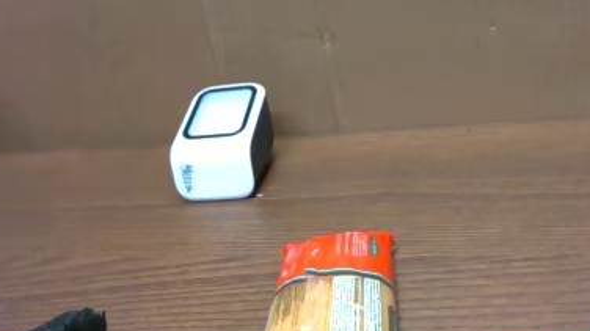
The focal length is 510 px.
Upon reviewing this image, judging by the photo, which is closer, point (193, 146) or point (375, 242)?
point (375, 242)

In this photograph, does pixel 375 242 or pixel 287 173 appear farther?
pixel 287 173

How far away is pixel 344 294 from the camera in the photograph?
1.076ft

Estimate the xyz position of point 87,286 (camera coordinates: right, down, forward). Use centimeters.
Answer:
(-17.6, 10.3, 45.7)

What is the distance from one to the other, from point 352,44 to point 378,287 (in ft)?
1.116

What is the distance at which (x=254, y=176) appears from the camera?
1.749 feet

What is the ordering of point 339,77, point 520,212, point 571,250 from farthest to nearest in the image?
1. point 339,77
2. point 520,212
3. point 571,250

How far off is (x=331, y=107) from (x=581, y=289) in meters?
0.376

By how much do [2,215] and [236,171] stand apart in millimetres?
297

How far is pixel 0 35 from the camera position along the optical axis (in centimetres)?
73.7

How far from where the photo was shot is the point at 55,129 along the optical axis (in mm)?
786

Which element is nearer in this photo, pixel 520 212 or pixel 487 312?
pixel 487 312

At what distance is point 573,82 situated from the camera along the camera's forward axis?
0.535m

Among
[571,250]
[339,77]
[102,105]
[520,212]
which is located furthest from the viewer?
[102,105]

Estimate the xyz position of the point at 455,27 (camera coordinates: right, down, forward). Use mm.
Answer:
(180, -154, 548)

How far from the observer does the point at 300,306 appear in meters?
0.329

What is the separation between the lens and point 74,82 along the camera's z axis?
736 mm

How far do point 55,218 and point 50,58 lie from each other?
262mm

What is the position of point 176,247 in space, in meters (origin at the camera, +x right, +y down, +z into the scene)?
(-0.107, 0.075, 0.484)

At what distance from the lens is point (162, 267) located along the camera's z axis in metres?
0.460

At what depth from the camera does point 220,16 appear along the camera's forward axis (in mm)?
626

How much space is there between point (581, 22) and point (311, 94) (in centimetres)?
31.7

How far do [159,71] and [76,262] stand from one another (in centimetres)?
28.9
